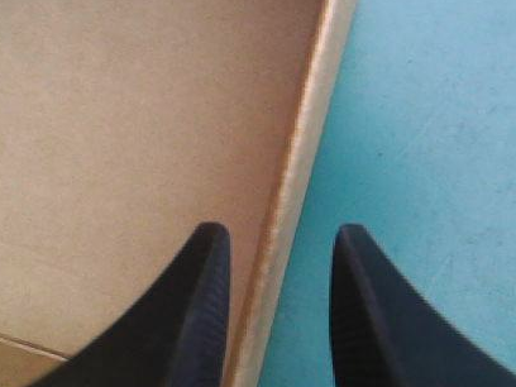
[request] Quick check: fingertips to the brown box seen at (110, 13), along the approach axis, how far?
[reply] The brown box seen at (110, 13) is 15.7 cm ahead.
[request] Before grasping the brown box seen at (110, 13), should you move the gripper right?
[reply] nope
